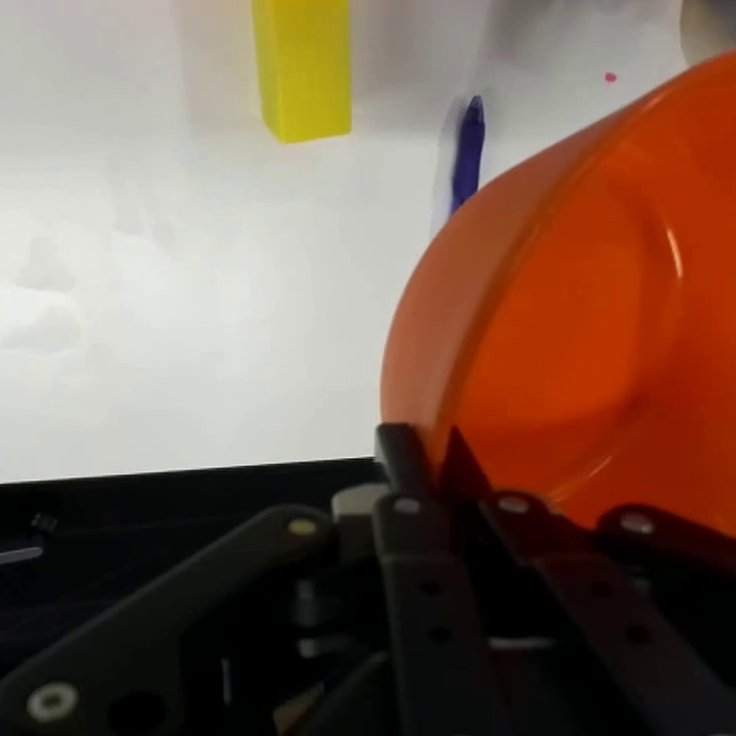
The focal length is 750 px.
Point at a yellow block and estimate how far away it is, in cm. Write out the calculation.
Location: (311, 116)
Opposite edges: (259, 71), (350, 68)
Size in the image = sqrt((350 - 259)^2 + (71 - 68)^2) = 91 px
True size: about 3.5 cm
Depth = focal length * true size / size in the image = 750 * 3.5 / 91 = 28.8 cm
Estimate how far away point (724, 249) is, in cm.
21.6
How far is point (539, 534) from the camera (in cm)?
11.9
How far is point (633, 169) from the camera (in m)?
0.206
